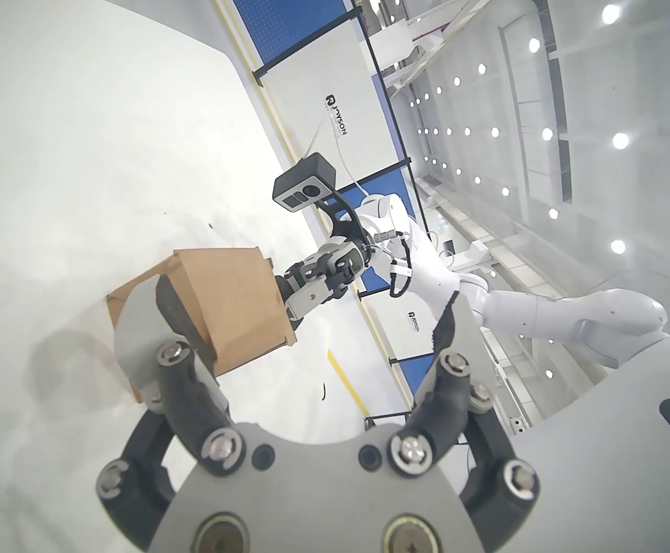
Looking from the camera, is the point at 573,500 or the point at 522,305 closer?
the point at 573,500

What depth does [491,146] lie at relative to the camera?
5202 millimetres

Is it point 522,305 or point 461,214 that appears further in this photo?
point 461,214

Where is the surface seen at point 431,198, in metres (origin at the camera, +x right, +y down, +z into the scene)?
(2.676, -1.987, 5.936)

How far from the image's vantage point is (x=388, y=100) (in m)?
2.391

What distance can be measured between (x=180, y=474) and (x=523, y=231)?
7021 mm

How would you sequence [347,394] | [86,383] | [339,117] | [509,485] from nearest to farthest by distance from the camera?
[509,485]
[86,383]
[347,394]
[339,117]

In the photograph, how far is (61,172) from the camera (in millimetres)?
159

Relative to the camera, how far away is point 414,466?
2.02 inches

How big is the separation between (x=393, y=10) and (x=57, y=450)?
22.354 feet

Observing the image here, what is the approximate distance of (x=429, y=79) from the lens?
551.1cm

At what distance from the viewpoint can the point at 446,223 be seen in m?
5.733

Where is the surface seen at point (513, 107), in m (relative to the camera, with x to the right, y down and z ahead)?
(3.601, -3.231, 4.368)

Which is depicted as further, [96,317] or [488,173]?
[488,173]

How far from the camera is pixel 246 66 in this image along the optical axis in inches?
91.69

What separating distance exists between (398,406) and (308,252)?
11.908 feet

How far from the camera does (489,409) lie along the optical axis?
0.070m

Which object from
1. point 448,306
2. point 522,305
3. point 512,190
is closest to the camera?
point 448,306

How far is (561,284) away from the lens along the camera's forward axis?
4.678 m

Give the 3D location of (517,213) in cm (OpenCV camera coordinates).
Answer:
(437.6, -150.1, 535.9)

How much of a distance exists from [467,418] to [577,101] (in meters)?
5.719

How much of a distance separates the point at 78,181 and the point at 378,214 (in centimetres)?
32.4

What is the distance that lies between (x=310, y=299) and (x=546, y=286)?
21.735 feet
